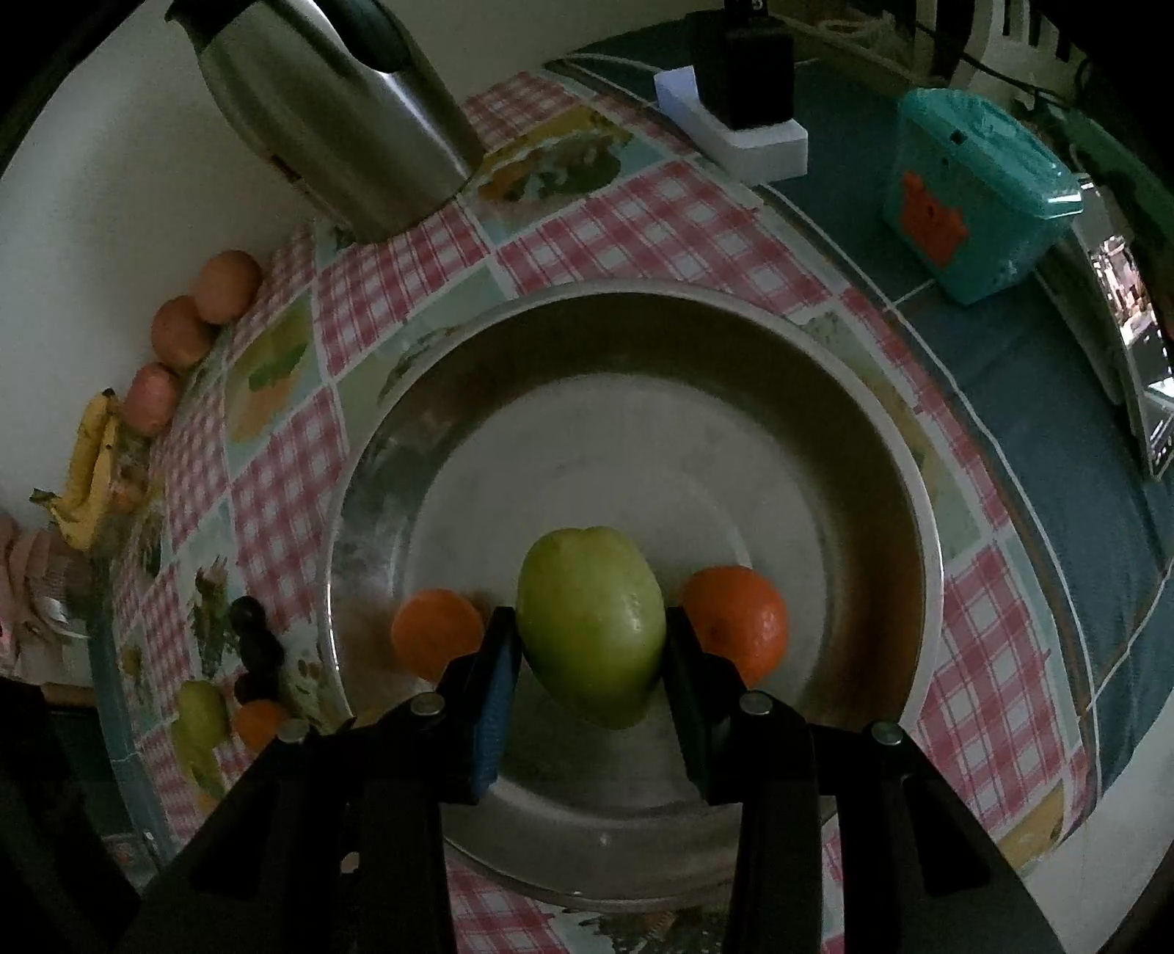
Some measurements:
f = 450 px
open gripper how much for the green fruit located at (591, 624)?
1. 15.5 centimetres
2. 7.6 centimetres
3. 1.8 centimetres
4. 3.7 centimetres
4. 3.7 centimetres

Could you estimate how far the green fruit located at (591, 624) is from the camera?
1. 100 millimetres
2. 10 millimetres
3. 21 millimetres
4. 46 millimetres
1. 100 millimetres

